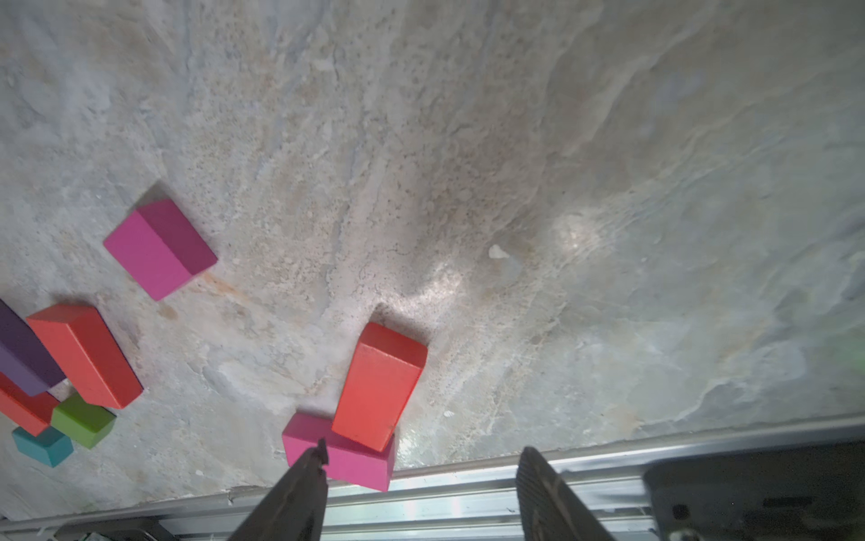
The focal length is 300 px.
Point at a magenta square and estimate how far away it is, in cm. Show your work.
Pixel: (361, 466)
Endpoints: (282, 436), (393, 465)
Apparent size = sqrt((393 - 282)^2 + (465 - 436)^2) = 115 px
Real size ≈ 6.2 cm
Distance = focal length * real size / apparent size = 300 * 6.2 / 115 = 16.2 cm
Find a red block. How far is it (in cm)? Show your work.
Pixel: (389, 359)
Endpoints: (348, 374), (407, 400)
Apparent size = sqrt((407 - 348)^2 + (400 - 374)^2) = 64 px
Real size ≈ 2.8 cm
Distance = focal length * real size / apparent size = 300 * 2.8 / 64 = 13.1 cm
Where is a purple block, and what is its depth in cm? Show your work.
Pixel: (157, 245)
Endpoints: (129, 273), (190, 224)
Apparent size = sqrt((190 - 129)^2 + (273 - 224)^2) = 78 px
Real size ≈ 3.3 cm
Distance = focal length * real size / apparent size = 300 * 3.3 / 78 = 12.7 cm
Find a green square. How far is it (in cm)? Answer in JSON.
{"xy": [85, 421], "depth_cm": 20.9}
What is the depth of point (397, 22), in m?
0.087
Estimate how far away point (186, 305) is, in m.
0.157
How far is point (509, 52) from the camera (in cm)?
8.5
